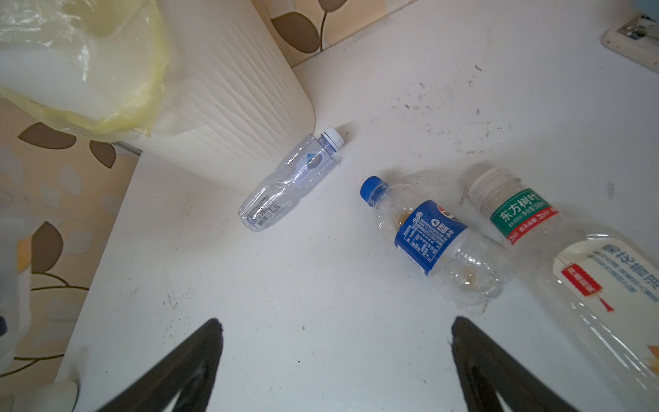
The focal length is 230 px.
(1) Scanning the photo from the right edge inward, does the Pocari Sweat bottle at 310,162 show up earlier than the blue-capped bottle at 463,261?
a. no b. yes
Solution: a
(2) After rotating the photo 90 degrees counterclockwise, is the Pocari Sweat bottle at 310,162 lower or higher than the white cap at 497,176?
a. lower b. higher
Solution: a
(3) If depth keying removed only the more distant of the Pocari Sweat bottle at 310,162 and the white cap at 497,176, would the white cap at 497,176 stay in the picture?
a. yes b. no
Solution: a
(4) If the picture were mirrored top-to-bottom, would the blue-capped bottle at 463,261 then sit nearer the bottom edge than the white cap at 497,176?
a. yes b. no
Solution: b
(5) Seen from the camera, would moving leftward make the gripper's sideways miss of the white cap at 497,176 worse?
a. no b. yes
Solution: b
(6) Would the blue-capped bottle at 463,261 be in the half of this photo touching the neighbouring image if the neighbour went on the right?
a. yes b. no
Solution: a
